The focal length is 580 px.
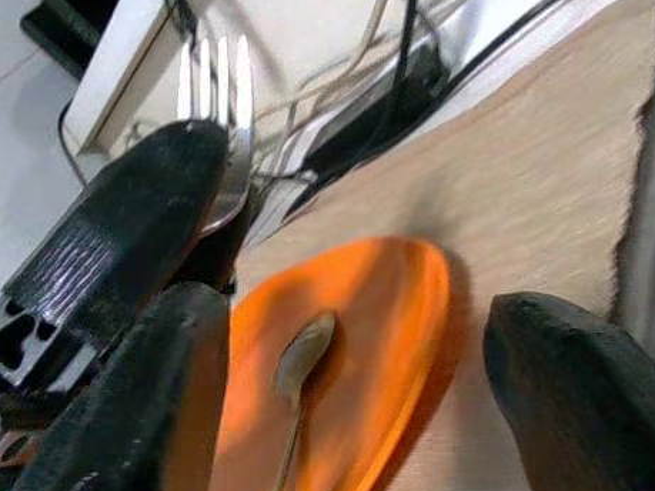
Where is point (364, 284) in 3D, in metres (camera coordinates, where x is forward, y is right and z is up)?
(0.284, 0.019, -0.020)

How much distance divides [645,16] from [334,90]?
30.0cm

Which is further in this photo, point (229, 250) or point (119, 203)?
point (229, 250)

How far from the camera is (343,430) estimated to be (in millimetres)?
212

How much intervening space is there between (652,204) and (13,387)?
0.190 meters

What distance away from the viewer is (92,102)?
0.679 metres

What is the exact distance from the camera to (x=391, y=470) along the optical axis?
0.594 ft

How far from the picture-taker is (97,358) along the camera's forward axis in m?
0.124

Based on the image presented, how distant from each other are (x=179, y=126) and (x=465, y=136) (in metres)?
0.226

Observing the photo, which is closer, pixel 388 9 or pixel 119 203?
pixel 119 203

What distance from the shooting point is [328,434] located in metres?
0.220

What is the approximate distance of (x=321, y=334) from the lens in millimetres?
287

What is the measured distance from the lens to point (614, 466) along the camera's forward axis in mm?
62

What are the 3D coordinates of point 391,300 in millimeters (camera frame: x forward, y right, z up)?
(250, 29, -24)

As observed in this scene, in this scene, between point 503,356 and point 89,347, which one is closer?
point 503,356

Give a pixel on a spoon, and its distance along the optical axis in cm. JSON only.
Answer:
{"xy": [303, 356], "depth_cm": 28.3}

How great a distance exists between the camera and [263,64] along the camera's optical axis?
1.766 feet

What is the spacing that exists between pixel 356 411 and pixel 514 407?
12.8 cm
